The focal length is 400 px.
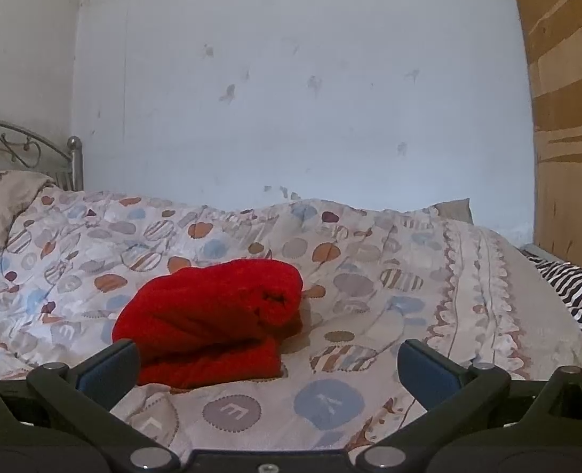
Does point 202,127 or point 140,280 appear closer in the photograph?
point 140,280

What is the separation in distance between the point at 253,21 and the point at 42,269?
4.874 ft

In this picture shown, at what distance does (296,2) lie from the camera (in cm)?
164.5

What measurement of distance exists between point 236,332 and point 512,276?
21.14 inches

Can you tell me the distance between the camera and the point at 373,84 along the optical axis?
1.63 metres

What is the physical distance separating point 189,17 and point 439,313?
187.0 centimetres

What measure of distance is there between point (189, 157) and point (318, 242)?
1.23 meters

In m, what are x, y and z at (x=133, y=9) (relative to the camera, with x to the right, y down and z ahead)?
(-0.848, -1.260, 1.825)

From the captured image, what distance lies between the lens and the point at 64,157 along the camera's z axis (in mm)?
1907

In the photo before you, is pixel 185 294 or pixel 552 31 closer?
pixel 185 294

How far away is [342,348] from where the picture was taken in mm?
466

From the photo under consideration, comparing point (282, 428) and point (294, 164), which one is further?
point (294, 164)

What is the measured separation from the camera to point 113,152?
77.45 inches

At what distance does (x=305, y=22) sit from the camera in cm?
165.3

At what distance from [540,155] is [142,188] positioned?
6.211ft

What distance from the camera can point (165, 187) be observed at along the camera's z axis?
1926 mm

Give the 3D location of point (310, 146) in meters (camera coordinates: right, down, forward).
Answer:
(0.089, -0.398, 1.733)

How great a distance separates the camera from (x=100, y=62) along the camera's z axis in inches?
75.35

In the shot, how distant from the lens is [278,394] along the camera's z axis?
38.0 cm

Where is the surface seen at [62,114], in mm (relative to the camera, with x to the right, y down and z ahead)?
(-1266, -694, 1901)

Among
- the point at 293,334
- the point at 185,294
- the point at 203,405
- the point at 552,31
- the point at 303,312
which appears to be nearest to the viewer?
the point at 203,405

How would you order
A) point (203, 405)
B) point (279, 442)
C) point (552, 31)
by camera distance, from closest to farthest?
1. point (279, 442)
2. point (203, 405)
3. point (552, 31)

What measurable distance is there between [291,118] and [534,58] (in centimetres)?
112.8
